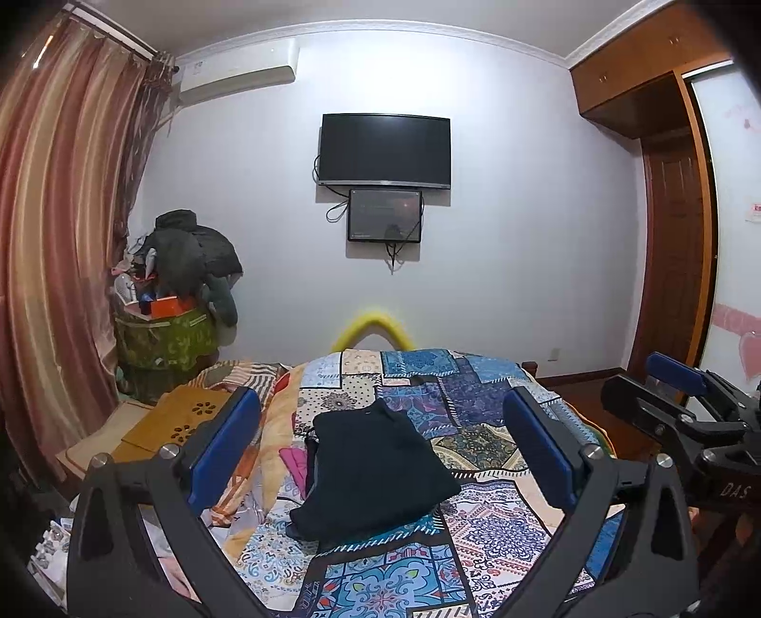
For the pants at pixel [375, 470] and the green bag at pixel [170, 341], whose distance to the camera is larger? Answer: green bag
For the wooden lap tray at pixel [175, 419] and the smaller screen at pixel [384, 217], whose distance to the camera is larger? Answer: smaller screen
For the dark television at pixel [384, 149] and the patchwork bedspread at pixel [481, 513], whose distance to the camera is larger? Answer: dark television
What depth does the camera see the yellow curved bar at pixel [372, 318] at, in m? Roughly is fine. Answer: 1.69
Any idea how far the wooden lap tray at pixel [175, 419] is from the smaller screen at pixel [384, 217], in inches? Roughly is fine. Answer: 52
